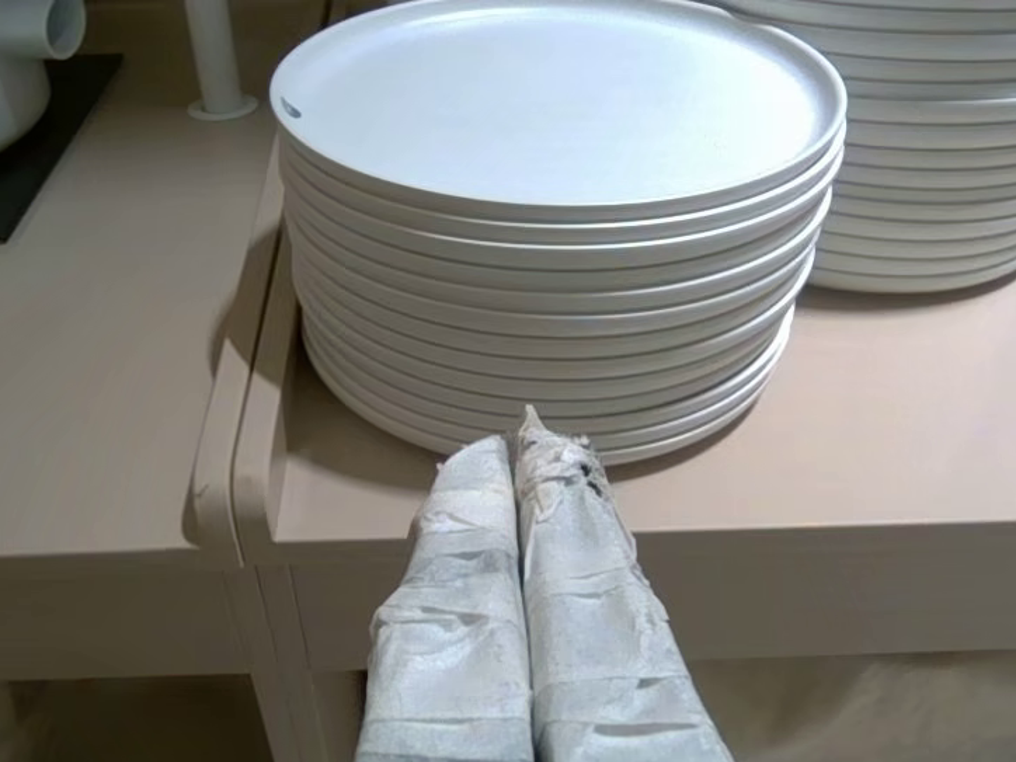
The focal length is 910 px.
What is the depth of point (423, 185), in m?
0.323
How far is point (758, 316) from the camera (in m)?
0.363
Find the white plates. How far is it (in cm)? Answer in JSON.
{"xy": [560, 212], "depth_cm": 30.2}
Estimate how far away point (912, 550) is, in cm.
37.7
